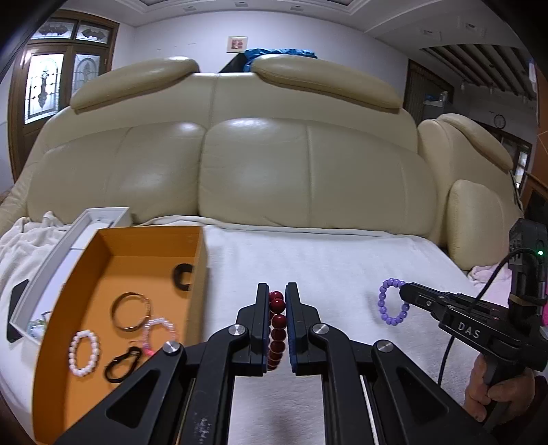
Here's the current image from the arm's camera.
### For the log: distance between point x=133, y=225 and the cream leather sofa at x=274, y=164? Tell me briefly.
approx 13.6 inches

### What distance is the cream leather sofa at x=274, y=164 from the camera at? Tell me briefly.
Roughly 17.0 inches from the viewpoint.

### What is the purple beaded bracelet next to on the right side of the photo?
The purple bracelet is at the tip of a black robot gripper.

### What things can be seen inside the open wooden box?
The box holds several bracelets, including a white beaded one, a pink one and some dark ones, and a small dark round object.

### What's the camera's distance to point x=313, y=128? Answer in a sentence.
The depth is 17.9 inches.

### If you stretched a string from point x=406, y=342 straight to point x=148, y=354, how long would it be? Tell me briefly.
Just about 13.1 inches.

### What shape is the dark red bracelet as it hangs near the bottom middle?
It hangs as a long, narrow loop of round beads.

